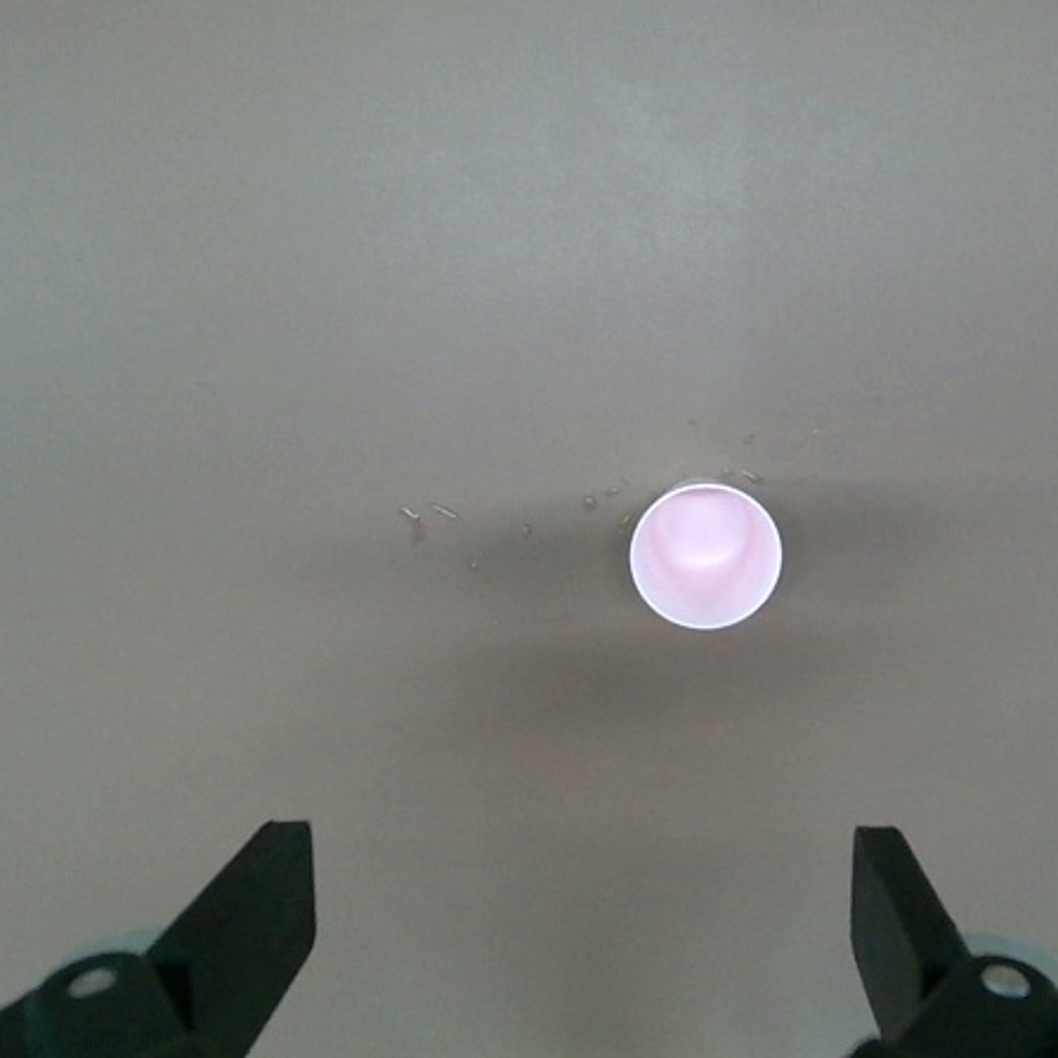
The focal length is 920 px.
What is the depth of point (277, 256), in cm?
51.7
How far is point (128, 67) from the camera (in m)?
0.499
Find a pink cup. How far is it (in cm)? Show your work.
Position in the image: (709, 551)
Endpoints: (631, 556), (780, 556)
Apparent size = 780 - 631 = 149 px
Actual size ~ 8.1 cm
Depth = focal length * actual size / apparent size = 920 * 8.1 / 149 = 50.0 cm
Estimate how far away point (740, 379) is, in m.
0.529
